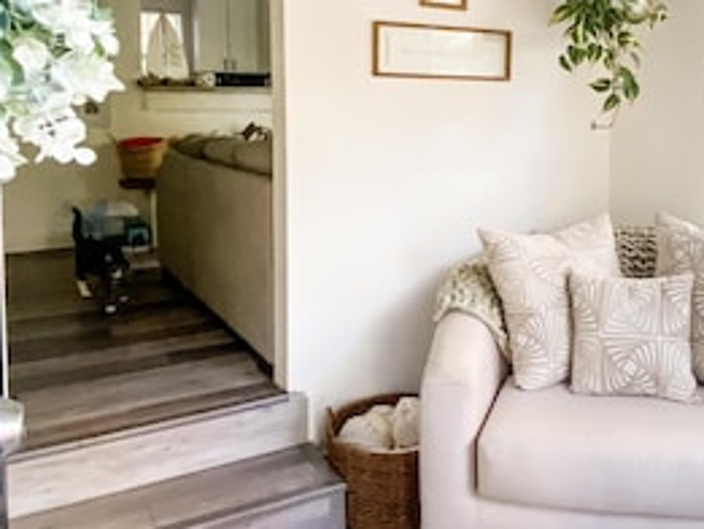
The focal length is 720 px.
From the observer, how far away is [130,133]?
556 centimetres

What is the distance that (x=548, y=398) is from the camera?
2241 mm

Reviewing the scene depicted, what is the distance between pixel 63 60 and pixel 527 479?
1.85m

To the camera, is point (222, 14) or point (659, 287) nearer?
point (659, 287)

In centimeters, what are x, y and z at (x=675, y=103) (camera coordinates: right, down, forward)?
(135, -67, 274)

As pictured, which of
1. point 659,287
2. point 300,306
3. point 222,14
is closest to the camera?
point 659,287

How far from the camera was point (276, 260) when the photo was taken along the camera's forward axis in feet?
8.95

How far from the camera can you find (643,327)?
86.7 inches

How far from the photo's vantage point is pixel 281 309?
8.97 ft

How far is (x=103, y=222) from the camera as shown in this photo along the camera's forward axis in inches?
147

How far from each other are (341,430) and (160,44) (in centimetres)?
419

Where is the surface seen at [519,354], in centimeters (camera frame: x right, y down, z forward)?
(55, 28, 234)

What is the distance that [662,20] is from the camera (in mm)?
2708

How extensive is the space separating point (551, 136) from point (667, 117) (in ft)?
1.64

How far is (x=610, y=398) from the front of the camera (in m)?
2.21

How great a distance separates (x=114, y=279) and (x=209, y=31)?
9.42ft

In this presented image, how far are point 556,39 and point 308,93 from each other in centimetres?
115

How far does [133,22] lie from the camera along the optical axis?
5.52 m

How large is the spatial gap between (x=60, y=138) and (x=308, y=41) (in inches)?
82.0

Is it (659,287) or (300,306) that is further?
(300,306)

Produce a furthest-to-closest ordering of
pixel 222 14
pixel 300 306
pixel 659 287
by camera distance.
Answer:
pixel 222 14 > pixel 300 306 > pixel 659 287

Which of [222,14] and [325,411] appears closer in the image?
[325,411]

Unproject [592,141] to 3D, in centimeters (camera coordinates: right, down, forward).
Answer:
(110, -56, 310)
